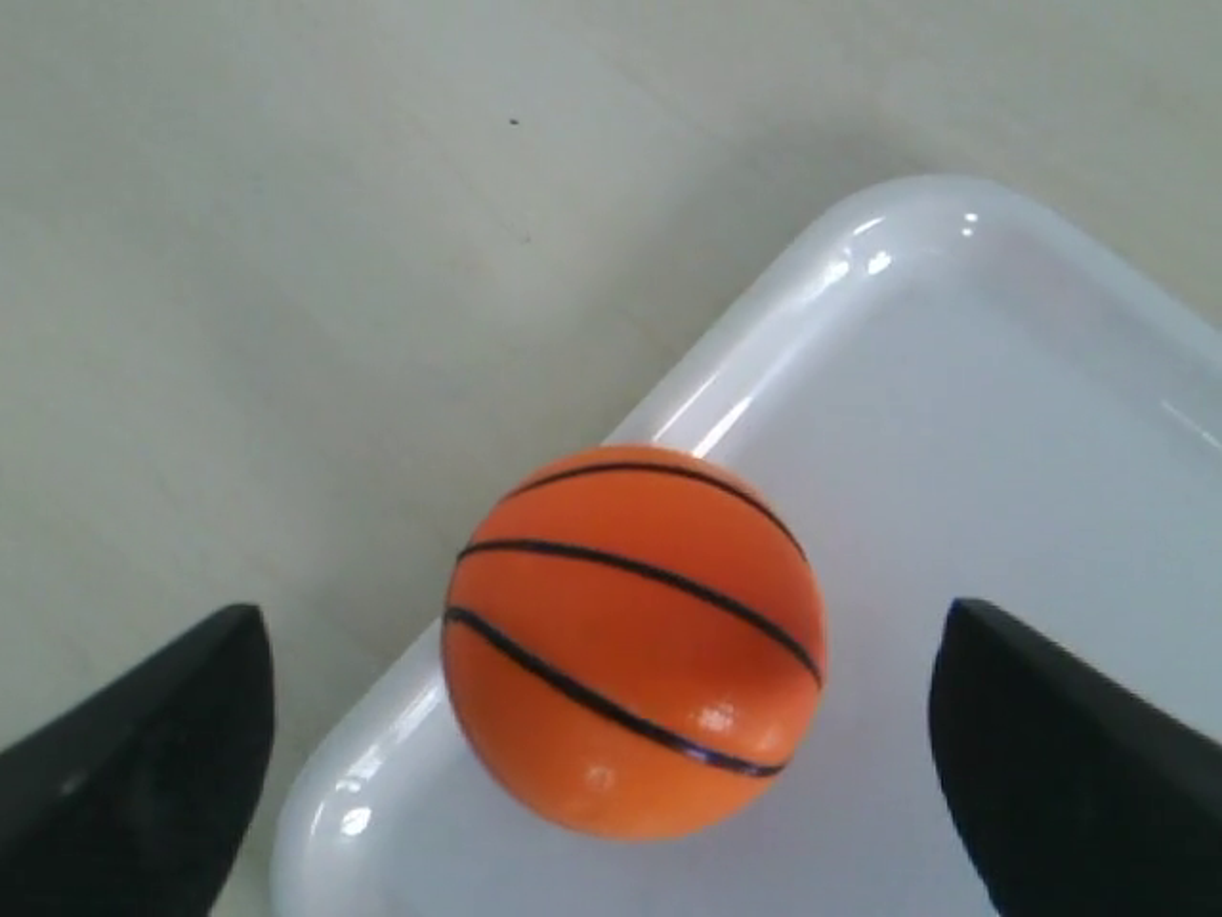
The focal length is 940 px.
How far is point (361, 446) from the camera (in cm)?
20.2
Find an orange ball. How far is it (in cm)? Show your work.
Position in the image: (634, 640)
Edge pixels: (485, 518), (779, 770)
Span in pixels = √((779 - 485)² + (770 - 518)²) = 387 px
Real span ≈ 5.4 cm
Depth = focal length · real span / span in pixels = 940 · 5.4 / 387 = 13.1 cm
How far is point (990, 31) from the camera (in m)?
0.208
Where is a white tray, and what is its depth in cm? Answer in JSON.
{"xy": [993, 423], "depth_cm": 18.9}
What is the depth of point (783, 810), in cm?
17.7
